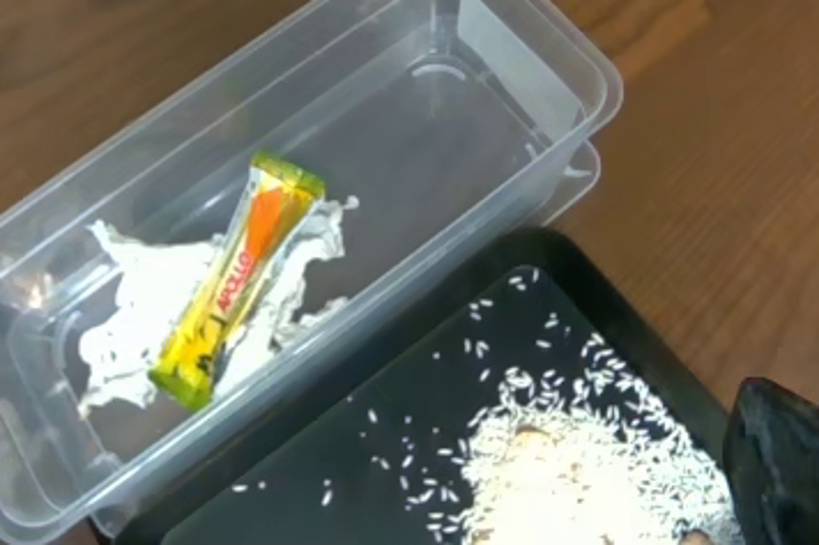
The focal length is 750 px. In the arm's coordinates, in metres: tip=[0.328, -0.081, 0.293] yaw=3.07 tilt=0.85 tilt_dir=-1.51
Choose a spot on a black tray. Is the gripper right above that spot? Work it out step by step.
Black tray: at (219, 536)
Spot straight below the gripper: (442, 485)
Gap right in the picture ≈ -0.111 m
Gap up in the picture ≈ -0.025 m
Picture right, in the arm's axes = (cos(yaw), sin(yaw)) = (cos(3.07), sin(3.07)) = (-0.997, 0.072)
Picture up, in the arm's axes = (-sin(yaw), cos(yaw)) = (-0.072, -0.997)
Move = gap right × picture right + gap up × picture up = -0.111 × (-0.997, 0.072) + (-0.025) × (-0.072, -0.997) = (0.112, 0.017) m
Goal = tip + move = (0.328, -0.081) + (0.112, 0.017) = (0.440, -0.064) m
Length of the move = √(0.112² + 0.017²) = 0.113 m
Lined up (within 0.02 m)? 0.113 ≥ 0.02, so no
